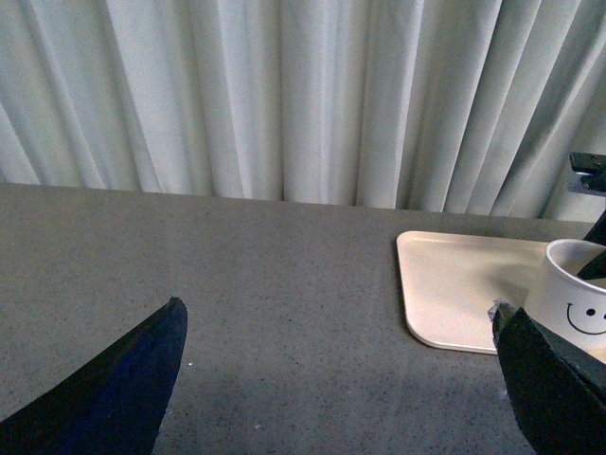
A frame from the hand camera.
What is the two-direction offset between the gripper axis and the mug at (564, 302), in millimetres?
right by 239 mm, down by 164 mm

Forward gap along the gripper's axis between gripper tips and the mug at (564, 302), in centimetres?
about 19.6 cm

